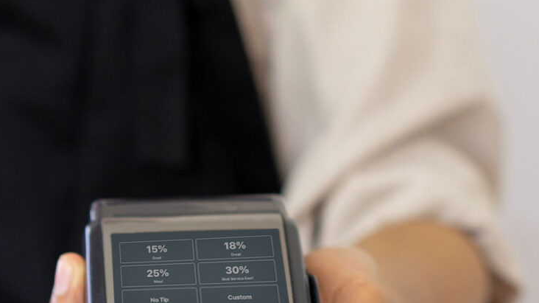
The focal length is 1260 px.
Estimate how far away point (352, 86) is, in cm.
64.9
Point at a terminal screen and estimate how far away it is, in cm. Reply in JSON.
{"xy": [198, 274], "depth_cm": 50.0}
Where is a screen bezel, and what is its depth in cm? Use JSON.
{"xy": [191, 228], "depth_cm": 50.6}
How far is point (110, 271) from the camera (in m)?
0.496
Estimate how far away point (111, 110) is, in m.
0.658
